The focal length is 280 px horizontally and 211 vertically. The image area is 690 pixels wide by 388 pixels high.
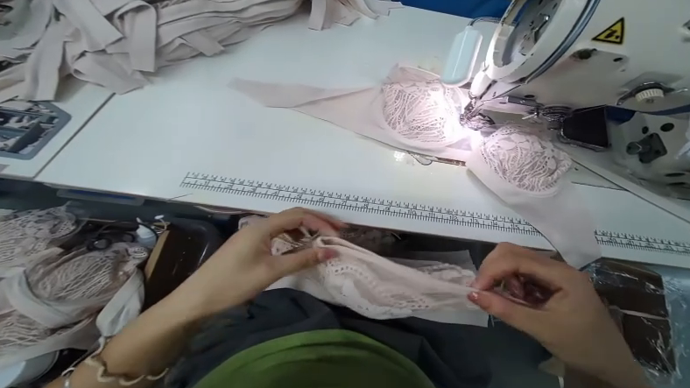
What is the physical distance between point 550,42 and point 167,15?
1.382ft

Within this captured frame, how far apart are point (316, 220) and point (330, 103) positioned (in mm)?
211

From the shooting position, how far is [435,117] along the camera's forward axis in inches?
13.40

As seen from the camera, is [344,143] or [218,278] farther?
[344,143]

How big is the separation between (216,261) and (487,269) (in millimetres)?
209

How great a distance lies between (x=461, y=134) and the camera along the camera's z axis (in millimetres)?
354

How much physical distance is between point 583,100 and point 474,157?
0.446 feet

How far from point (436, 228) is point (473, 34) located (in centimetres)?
27.7

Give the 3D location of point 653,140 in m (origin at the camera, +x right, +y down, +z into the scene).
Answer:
(0.402, -0.088, 0.302)

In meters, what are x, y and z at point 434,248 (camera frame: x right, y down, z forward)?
(0.142, 0.111, 0.444)

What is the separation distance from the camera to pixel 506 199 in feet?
1.02

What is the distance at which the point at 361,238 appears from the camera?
0.45 meters

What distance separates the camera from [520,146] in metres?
0.32

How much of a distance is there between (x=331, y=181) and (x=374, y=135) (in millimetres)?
97

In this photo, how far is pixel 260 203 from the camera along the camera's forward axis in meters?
0.33

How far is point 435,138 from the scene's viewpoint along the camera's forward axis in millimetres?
345

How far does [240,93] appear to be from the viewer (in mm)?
360

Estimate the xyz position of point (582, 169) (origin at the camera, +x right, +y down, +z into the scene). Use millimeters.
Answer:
(338, -44, 352)

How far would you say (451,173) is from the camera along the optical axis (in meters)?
0.34
